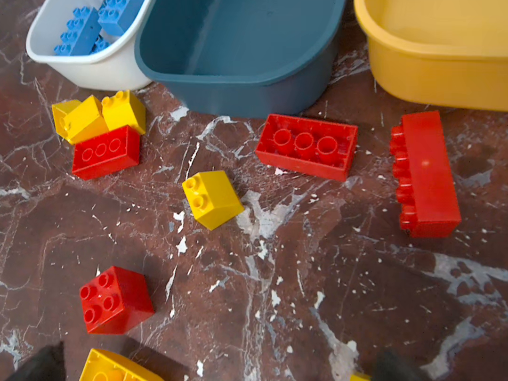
Please report the left/right offset of the small red lego at (117, 305) from the gripper. In m, please.
Answer: left 0.067 meters
What's the distance to the small red lego at (117, 305) from the camera position (m)?
Answer: 0.216 meters
